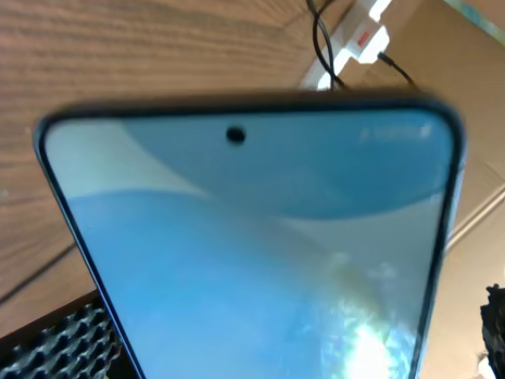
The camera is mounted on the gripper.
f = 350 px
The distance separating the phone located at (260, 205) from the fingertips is 0.041 m.
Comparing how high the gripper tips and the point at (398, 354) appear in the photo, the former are higher.
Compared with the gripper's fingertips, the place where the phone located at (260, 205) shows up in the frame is higher.
